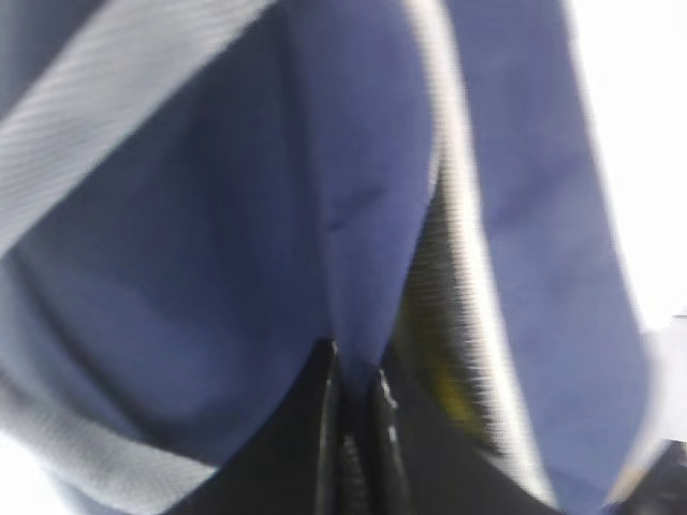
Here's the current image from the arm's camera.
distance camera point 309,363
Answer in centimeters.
10.3 cm
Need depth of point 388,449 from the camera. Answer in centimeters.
7.7 cm
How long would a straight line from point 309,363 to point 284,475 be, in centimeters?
3.5 cm
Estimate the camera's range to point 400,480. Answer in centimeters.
6.8 cm
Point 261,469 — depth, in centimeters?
7.0 cm
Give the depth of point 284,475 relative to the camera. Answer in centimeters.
6.9 cm
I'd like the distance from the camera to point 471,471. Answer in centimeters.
7.0 cm
